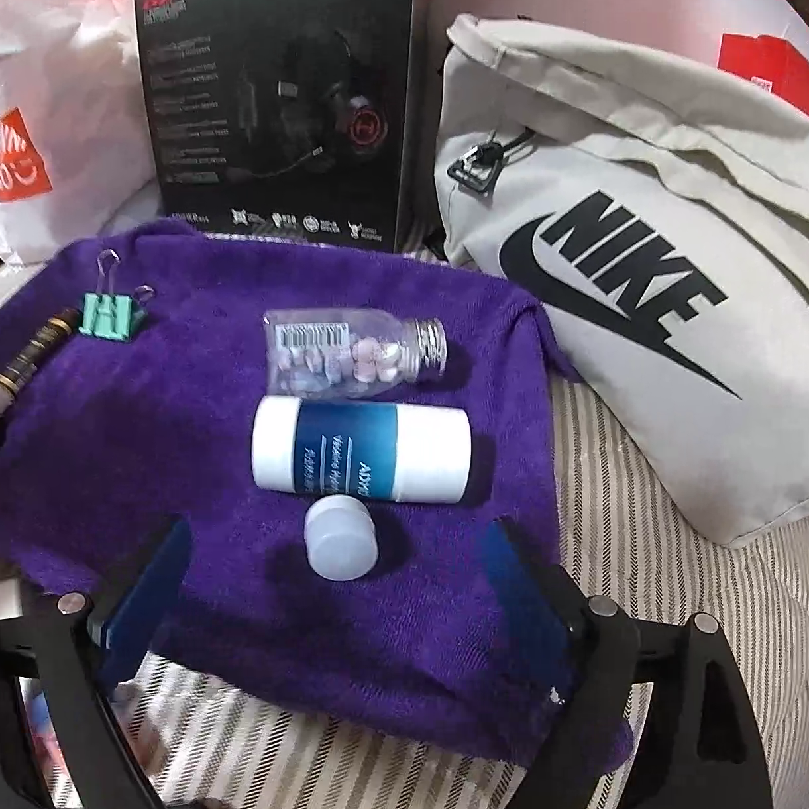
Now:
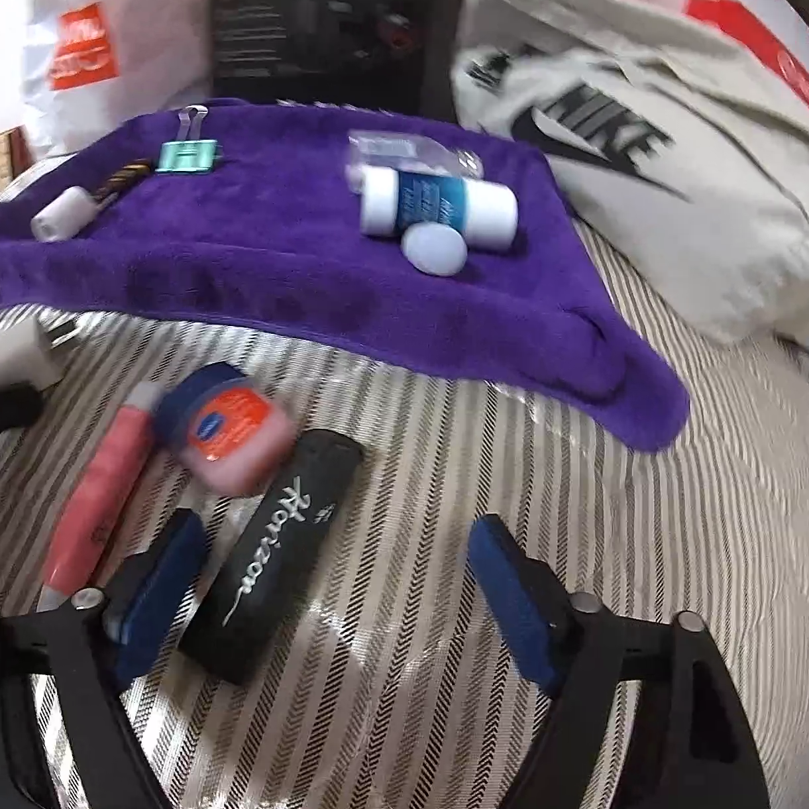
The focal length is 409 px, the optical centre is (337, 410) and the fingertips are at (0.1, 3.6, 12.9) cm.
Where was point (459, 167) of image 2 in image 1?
[412, 350]
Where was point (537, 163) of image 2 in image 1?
[529, 321]
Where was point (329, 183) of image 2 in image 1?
[251, 374]
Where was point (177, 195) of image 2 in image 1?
[89, 381]
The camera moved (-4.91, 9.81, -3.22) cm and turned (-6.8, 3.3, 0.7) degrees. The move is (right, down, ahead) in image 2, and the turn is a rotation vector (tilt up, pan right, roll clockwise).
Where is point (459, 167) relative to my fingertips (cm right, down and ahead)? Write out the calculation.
Same point in image 1: (412, 350)
Lens distortion: too large to triangulate
Depth ≈ 20.2 cm
Right of the camera ≈ 7.2 cm
Down from the camera ≈ -14.2 cm
From the fingertips = (right, down, depth) - fingertips = (7.2, -14.2, 20.2) - (0.1, 3.6, 12.9) = (7.1, -17.8, 7.3) cm
Would closing now pinch that exact spot? no
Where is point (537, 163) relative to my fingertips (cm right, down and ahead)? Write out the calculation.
Same point in image 1: (529, 321)
Lens distortion: too large to triangulate
Depth ≈ 20.7 cm
Right of the camera ≈ 13.0 cm
Down from the camera ≈ -16.1 cm
From the fingertips = (right, down, depth) - fingertips = (13.0, -16.1, 20.7) - (0.1, 3.6, 12.9) = (12.9, -19.7, 7.8) cm
Would closing now pinch that exact spot? no
